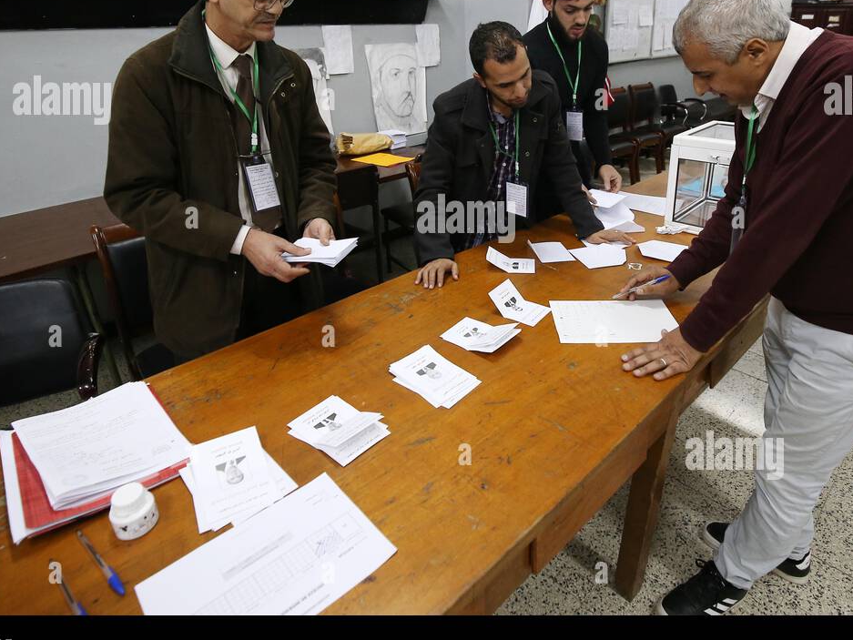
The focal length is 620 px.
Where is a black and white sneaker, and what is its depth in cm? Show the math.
Position in the image: (781, 569)
Opposite edges: (704, 530), (809, 574)
Size in pixels = √((809 - 704)² + (574 - 530)²) = 114 px
Actual size ≈ 30.1 cm
Depth = focal length · actual size / size in pixels = 620 · 30.1 / 114 = 163.7 cm
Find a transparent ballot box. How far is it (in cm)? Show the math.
Position in the image: (698, 173)
Opposite edges: (683, 228), (714, 122)
Size in pixels = √((714 - 683)² + (228 - 122)²) = 110 px
Actual size ≈ 34.2 cm
Depth = focal length · actual size / size in pixels = 620 · 34.2 / 110 = 192.8 cm
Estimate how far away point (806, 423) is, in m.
1.323
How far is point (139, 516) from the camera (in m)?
0.947
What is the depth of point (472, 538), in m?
0.946
